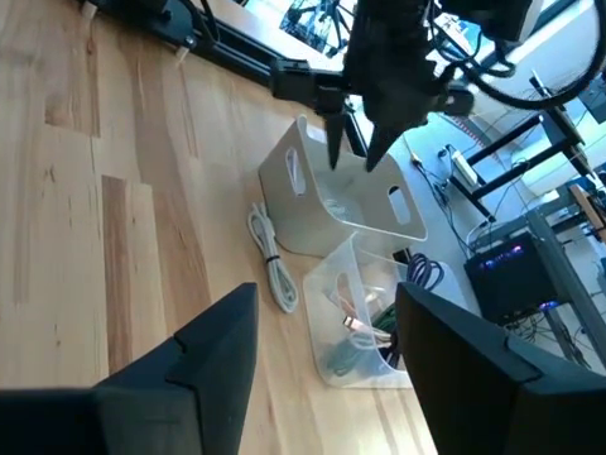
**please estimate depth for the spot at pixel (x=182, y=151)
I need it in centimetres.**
41.6

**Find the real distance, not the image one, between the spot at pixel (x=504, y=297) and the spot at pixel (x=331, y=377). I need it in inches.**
105.4

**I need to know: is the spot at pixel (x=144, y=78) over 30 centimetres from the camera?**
Yes.

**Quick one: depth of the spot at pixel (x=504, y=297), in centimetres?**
271.5

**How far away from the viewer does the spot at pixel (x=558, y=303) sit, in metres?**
2.527

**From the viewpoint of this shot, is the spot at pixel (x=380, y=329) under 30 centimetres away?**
No.

